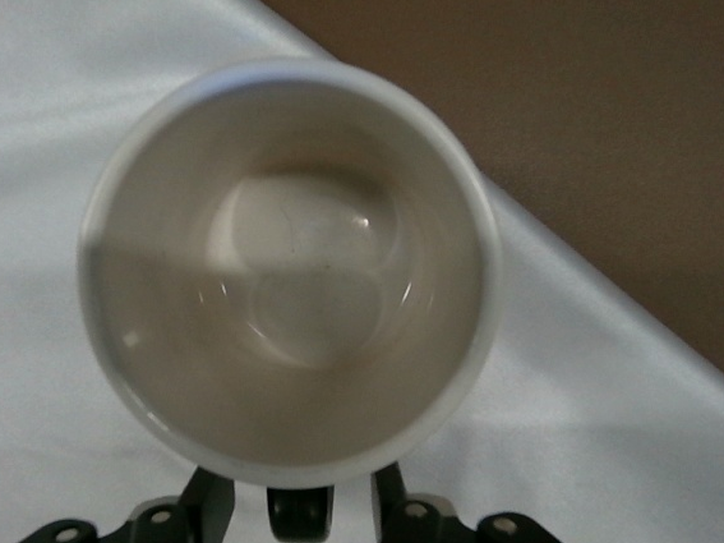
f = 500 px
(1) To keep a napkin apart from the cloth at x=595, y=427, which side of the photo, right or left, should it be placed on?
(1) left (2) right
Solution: (1)
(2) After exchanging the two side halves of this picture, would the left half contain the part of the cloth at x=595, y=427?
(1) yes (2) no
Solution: (1)
